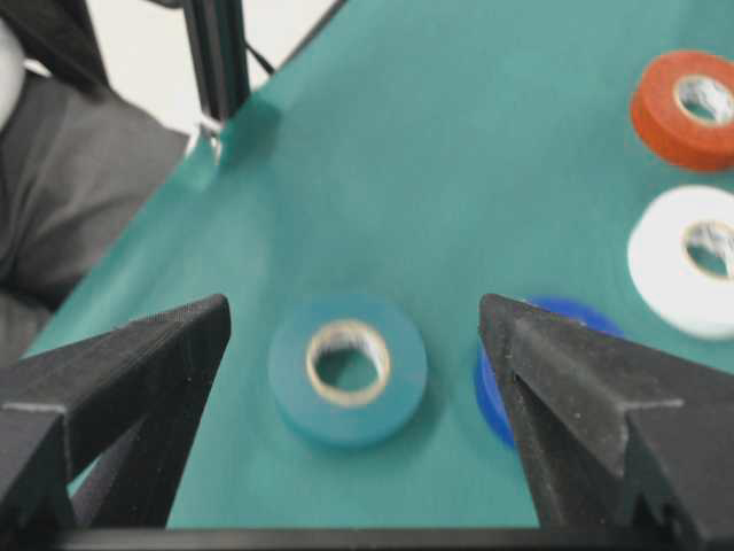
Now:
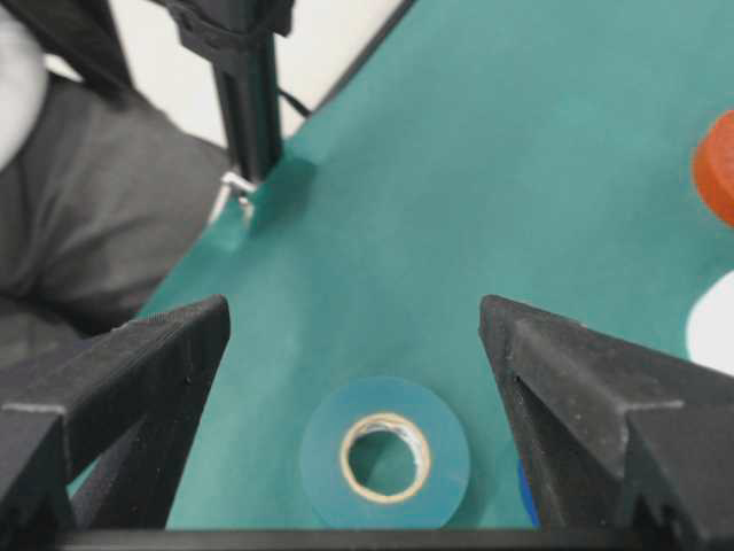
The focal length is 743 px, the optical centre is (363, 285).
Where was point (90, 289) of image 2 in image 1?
[66, 272]
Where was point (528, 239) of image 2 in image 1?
[482, 174]
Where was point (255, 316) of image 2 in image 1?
[224, 245]
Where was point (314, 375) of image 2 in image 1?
[281, 296]
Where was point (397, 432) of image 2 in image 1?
[360, 341]
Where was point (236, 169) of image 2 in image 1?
[206, 109]
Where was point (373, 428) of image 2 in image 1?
[337, 339]
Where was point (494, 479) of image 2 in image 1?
[455, 385]
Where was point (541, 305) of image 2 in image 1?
[496, 232]
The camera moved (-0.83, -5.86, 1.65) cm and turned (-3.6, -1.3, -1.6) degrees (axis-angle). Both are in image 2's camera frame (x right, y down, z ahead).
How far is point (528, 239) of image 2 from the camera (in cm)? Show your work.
In image 1: (482, 174)
Lens distortion: small
Corrected for the turn = (482, 174) rotated by (3.6, 1.3, 1.6) degrees = (505, 129)
Parallax in y = 129 - 239 = -110 px
Pixels from centre = 129 - 285 = -156 px
Depth = (focal length * move down - pixels from centre * move ahead) / parallax = (743 * (-5.86) - (-156) * 1.65) / (-110) = (-4353.98 - (-257.4)) / (-110) = -4096.58 / (-110) = 37.2 cm
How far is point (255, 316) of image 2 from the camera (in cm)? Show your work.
In image 1: (224, 245)
Lens distortion: small
Corrected for the turn = (224, 245) rotated by (3.6, 1.3, 1.6) degrees = (242, 195)
Parallax in y = 195 - 316 = -121 px
Pixels from centre = 195 - 285 = -90 px
Depth = (focal length * move down - pixels from centre * move ahead) / parallax = (743 * (-5.86) - (-90) * 1.65) / (-121) = (-4353.98 - (-148.5)) / (-121) = -4205.48 / (-121) = 34.8 cm
